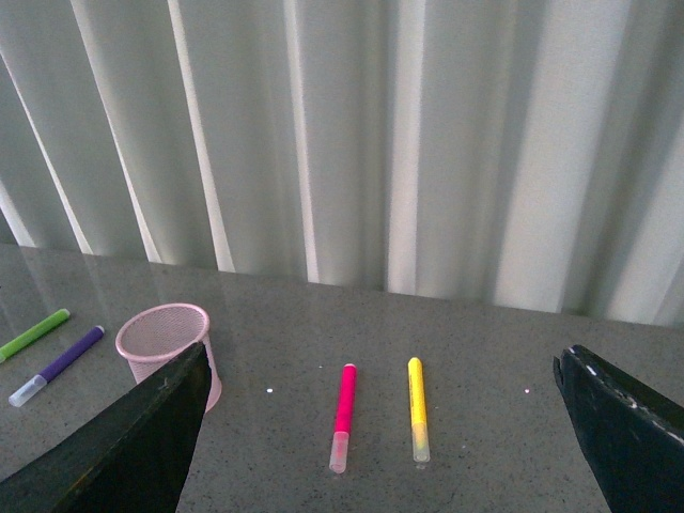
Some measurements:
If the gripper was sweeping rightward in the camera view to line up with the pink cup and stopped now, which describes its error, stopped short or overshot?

overshot

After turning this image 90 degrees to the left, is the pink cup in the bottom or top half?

bottom

